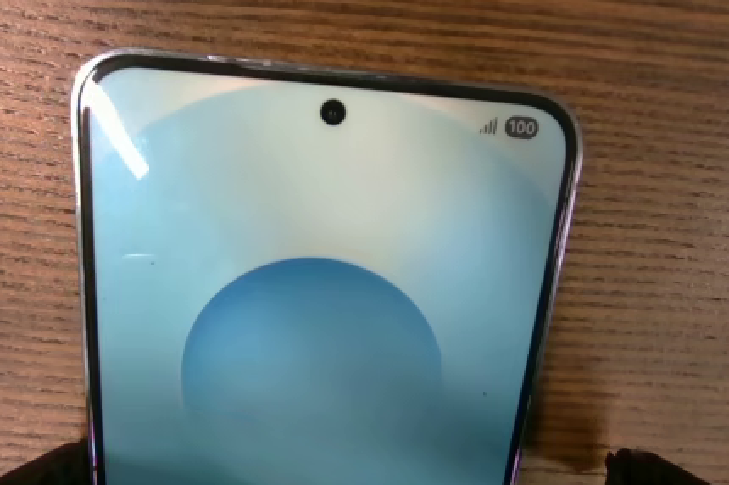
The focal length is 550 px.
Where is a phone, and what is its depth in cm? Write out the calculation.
Position in the image: (322, 209)
Endpoints: (85, 317), (546, 317)
Size in the image = 546 - 85 = 461 px
True size: about 7.6 cm
Depth = focal length * true size / size in the image = 550 * 7.6 / 461 = 9.1 cm
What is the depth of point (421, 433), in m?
0.10
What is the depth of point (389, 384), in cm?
9.3
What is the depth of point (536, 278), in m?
0.09
